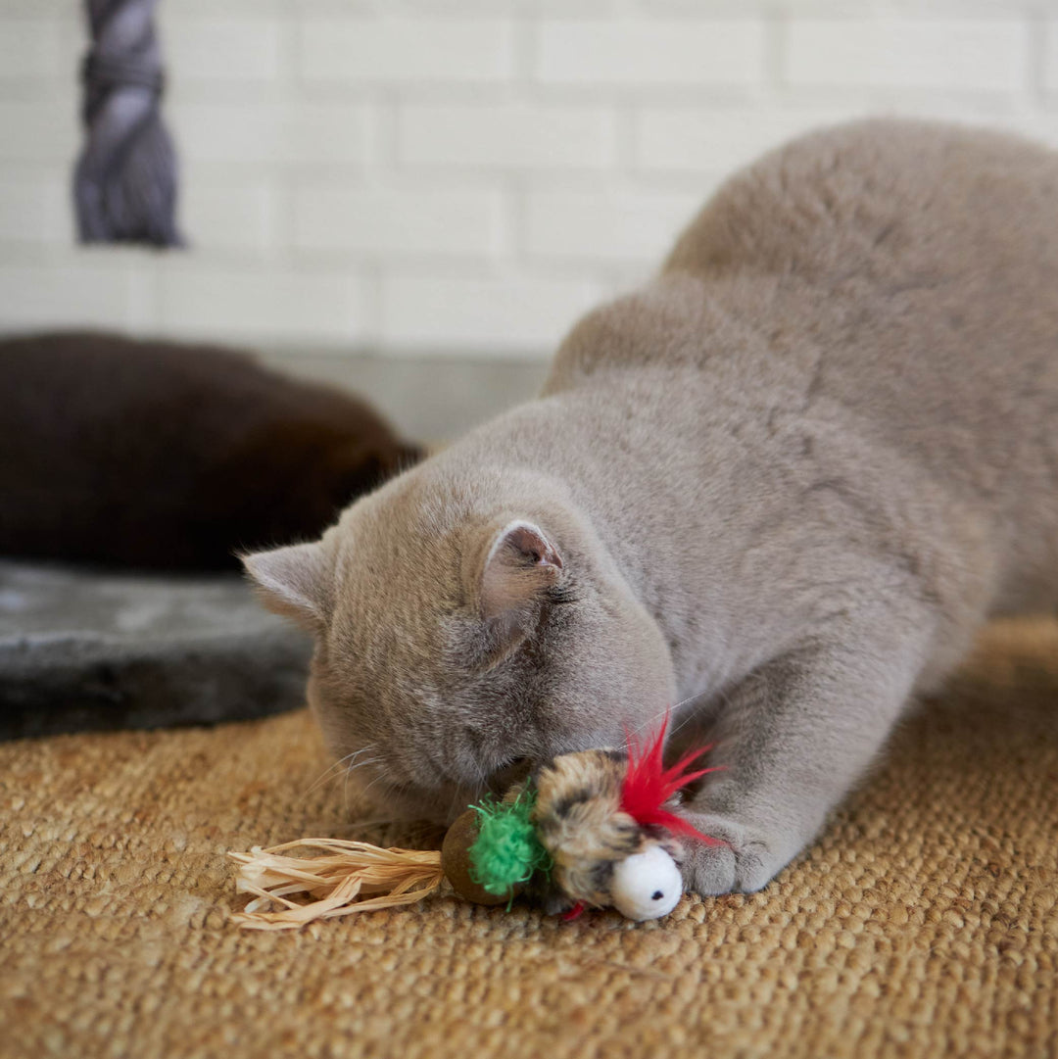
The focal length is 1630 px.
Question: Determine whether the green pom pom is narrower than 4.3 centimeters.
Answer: Yes.

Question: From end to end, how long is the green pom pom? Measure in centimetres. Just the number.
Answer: 3.2

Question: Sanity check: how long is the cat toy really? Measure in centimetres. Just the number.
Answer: 14.5

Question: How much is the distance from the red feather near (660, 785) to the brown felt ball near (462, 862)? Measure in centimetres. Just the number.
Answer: 6.3

